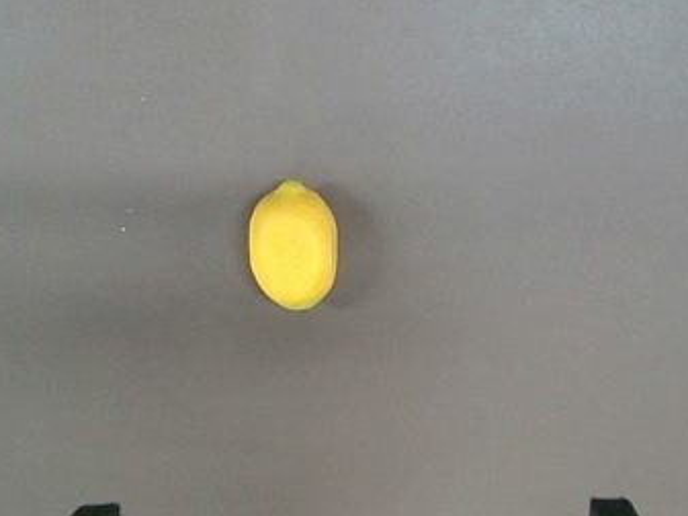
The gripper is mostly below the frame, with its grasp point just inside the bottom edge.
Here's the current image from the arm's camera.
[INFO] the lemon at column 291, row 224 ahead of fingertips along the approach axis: 15 inches
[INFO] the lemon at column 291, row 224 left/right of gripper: left
